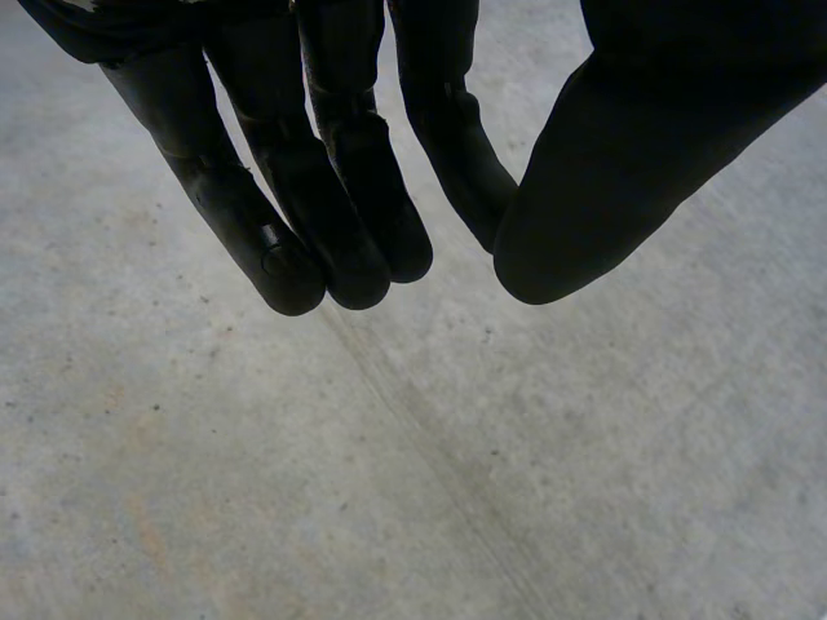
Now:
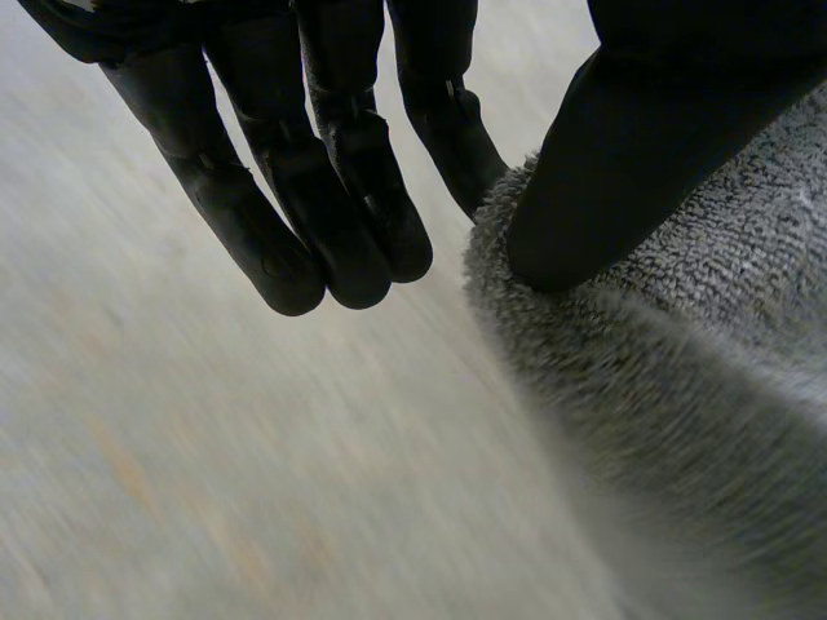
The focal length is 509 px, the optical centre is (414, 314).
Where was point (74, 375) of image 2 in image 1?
[117, 453]
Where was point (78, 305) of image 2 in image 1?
[126, 394]
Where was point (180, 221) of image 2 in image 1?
[216, 332]
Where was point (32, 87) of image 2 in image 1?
[110, 210]
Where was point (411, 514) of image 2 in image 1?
[380, 593]
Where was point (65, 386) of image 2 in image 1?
[108, 462]
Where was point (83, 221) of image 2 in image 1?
[138, 324]
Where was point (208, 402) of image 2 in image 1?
[225, 485]
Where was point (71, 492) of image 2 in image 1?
[104, 554]
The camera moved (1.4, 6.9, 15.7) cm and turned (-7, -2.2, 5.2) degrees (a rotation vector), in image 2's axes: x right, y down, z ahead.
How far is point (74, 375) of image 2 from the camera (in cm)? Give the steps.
In image 1: (117, 453)
Lens distortion: small
Corrected for the turn = (117, 453) rotated by (7, 2.2, -5.2) degrees = (161, 410)
Disparity in x = 161 - 74 = 87 px
Pixels from centre = 161 - 414 = -253 px
Depth = (focal length * move right - pixels from centre * move ahead) / disparity = (509 * 1.4 - (-253) * 15.7) / 87 = (712.6 - (-3972.1)) / 87 = 4684.7 / 87 = 53.8 cm
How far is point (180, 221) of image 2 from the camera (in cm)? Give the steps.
In image 1: (216, 332)
Lens distortion: small
Corrected for the turn = (216, 332) rotated by (7, 2.2, -5.2) degrees = (238, 287)
Disparity in y = 287 - 221 = 66 px
Pixels from centre = 287 - 314 = -27 px
Depth = (focal length * move down - pixels from centre * move ahead) / disparity = (509 * 6.9 - (-27) * 15.7) / 66 = (3512.1 - (-423.9)) / 66 = 3936 / 66 = 59.6 cm
